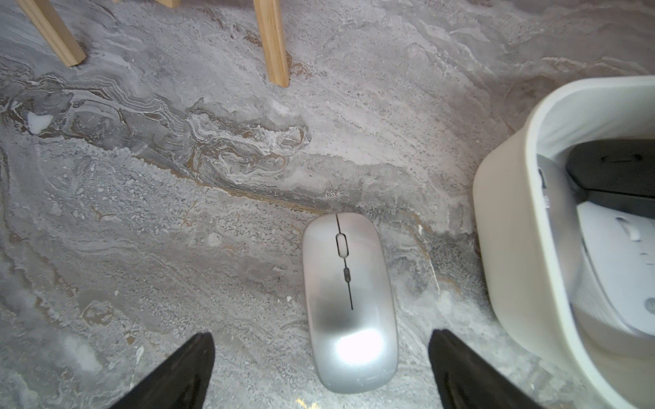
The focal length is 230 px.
In the photo, does the silver oval plastic mouse seen at (353, 334) appear to the left of the hand?
Answer:
no
How far left or right of the fingertips is the white storage box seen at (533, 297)? Answer in a sentence.
Answer:
Relative to the jaws, the side-to-side position of the white storage box is 11 centimetres right.
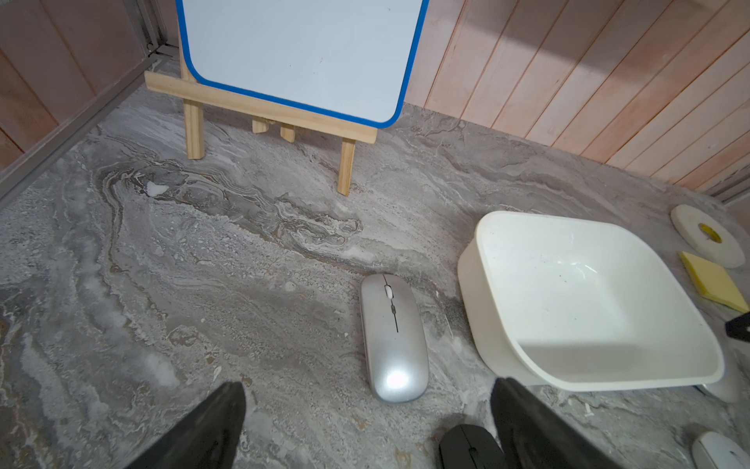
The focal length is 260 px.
In the photo, does the black mouse seen at (470, 448) appear to the left of the hand?
Answer:
no
How far left or right of the fingertips is the outer silver mouse seen at (391, 321)? Answer in a sentence.
Answer:
Relative to the jaws, the side-to-side position of the outer silver mouse seen at (391, 321) is 2 centimetres right.
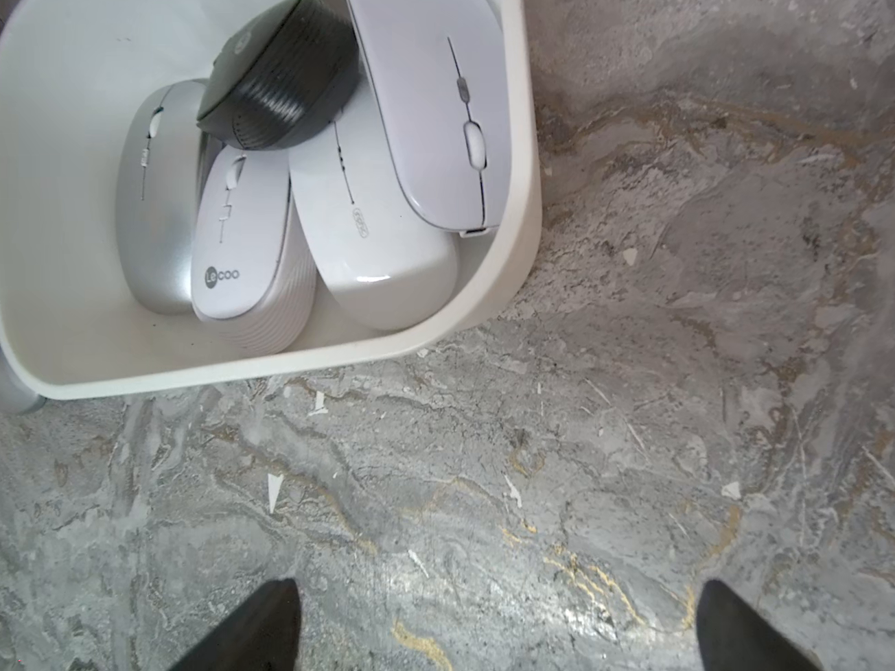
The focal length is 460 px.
In the photo, does the shallow white plastic storage box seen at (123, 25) appear to the left of the hand?
Answer:
yes
How far left or right of the fingertips is the silver mouse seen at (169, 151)? Answer in a sentence.
Answer:
Relative to the jaws, the side-to-side position of the silver mouse is 17 centimetres left.
